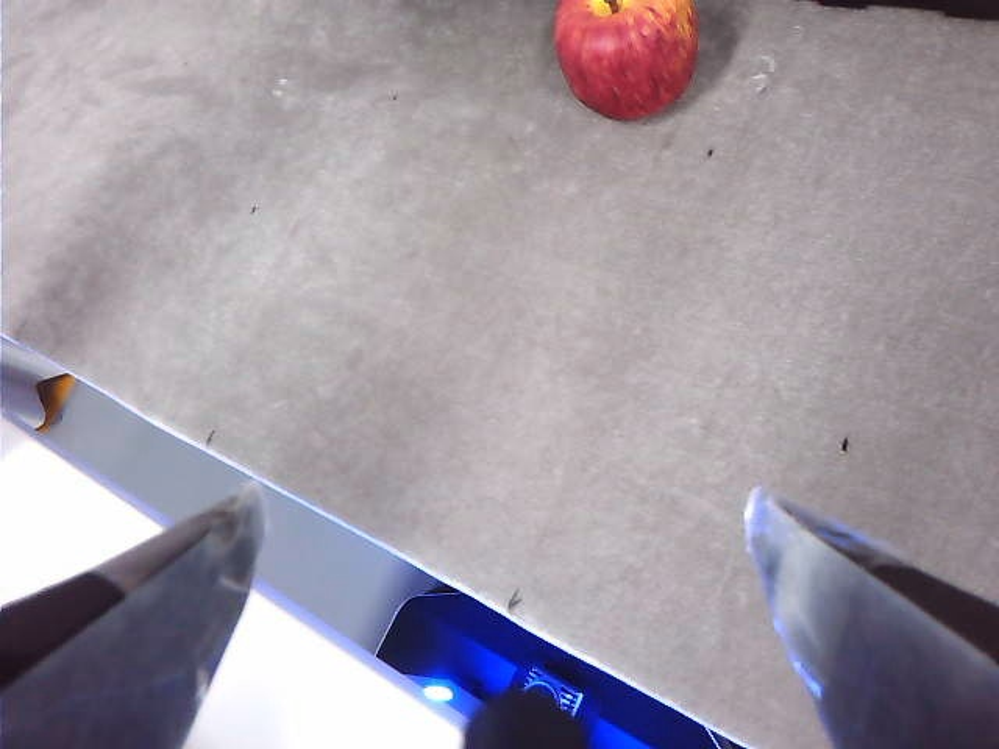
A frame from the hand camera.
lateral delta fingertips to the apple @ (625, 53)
2.2 in right.
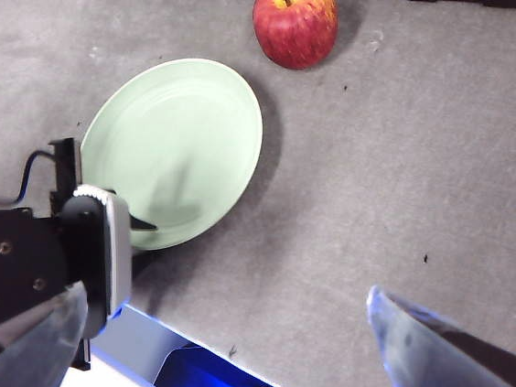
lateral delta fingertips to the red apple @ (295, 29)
2.1 in right.
